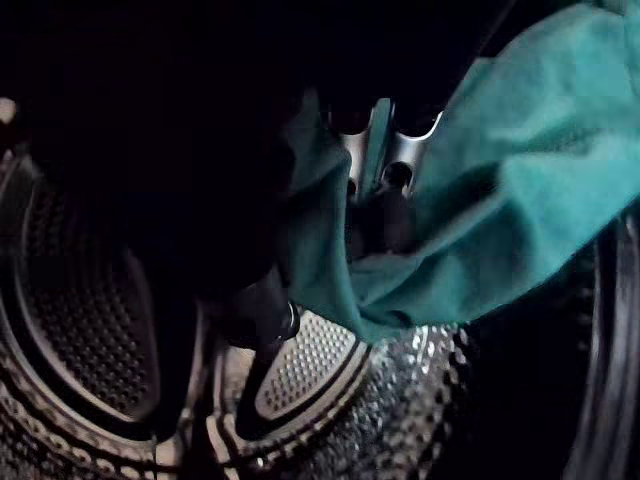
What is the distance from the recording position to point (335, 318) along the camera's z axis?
0.102 metres

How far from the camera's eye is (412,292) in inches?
4.21

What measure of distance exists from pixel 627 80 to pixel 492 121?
63 mm

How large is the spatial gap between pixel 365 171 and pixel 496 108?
58 millimetres

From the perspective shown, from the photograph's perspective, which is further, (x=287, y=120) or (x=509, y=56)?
(x=509, y=56)

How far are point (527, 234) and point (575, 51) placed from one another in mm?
79

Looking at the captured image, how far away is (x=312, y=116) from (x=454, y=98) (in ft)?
0.200

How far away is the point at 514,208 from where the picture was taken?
0.100 m

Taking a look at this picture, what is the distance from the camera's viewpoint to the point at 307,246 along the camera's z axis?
3.60 inches

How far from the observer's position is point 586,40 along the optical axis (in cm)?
11.5

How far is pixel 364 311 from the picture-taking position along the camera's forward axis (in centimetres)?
10.9

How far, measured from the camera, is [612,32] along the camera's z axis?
0.376 feet

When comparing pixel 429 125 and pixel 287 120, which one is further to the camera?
pixel 429 125

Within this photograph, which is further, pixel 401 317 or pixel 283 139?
pixel 401 317

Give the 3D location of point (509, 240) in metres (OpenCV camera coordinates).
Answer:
(0.066, -0.004, 0.102)

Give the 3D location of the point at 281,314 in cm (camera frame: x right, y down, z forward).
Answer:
(-0.9, 1.8, 8.6)

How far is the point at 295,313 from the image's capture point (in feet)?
0.358
